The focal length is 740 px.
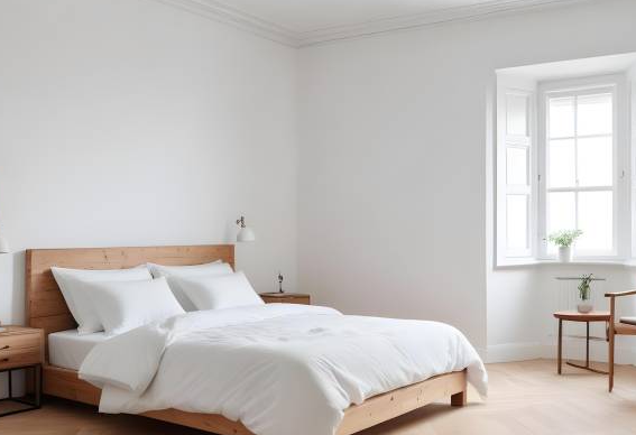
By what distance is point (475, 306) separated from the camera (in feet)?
19.9

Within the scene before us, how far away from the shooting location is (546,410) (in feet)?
14.5

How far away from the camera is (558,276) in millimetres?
6256

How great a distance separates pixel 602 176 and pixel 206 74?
3.43 metres

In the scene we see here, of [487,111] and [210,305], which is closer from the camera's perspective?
[210,305]

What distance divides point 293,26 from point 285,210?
65.1 inches

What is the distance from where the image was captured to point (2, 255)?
467 centimetres

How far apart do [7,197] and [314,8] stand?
289 centimetres

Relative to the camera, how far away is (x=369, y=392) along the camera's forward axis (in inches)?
143

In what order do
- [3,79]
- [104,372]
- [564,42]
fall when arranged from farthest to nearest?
[564,42], [3,79], [104,372]

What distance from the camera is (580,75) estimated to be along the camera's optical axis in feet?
20.6

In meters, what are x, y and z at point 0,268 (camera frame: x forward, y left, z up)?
(4.64, 1.98, -0.32)

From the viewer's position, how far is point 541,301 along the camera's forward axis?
20.7 ft

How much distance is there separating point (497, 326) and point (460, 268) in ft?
1.87

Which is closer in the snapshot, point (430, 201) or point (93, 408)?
point (93, 408)

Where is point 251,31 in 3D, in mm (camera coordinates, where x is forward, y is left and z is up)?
(6514, 579, 1623)

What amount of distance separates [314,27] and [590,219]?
115 inches

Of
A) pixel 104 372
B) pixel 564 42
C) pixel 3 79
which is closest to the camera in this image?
pixel 104 372

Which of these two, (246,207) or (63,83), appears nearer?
(63,83)

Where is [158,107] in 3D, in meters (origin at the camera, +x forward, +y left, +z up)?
(5.66, 1.21, 0.84)

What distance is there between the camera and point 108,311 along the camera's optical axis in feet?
14.9

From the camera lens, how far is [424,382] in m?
4.18

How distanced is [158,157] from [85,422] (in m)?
2.20
